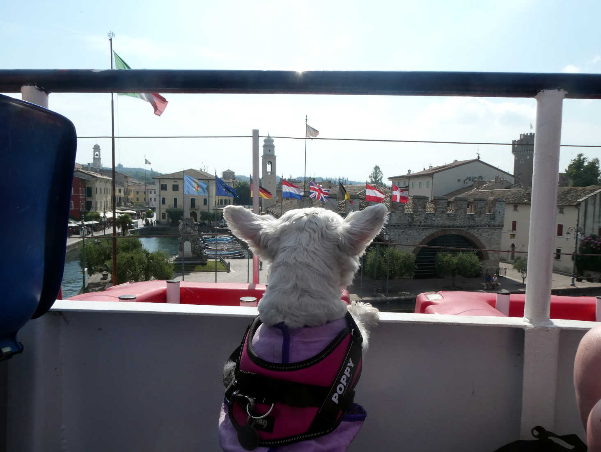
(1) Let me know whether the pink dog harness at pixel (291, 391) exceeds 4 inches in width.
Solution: yep
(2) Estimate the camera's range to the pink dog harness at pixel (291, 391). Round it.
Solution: The camera's distance to the pink dog harness at pixel (291, 391) comes out to 26 inches.
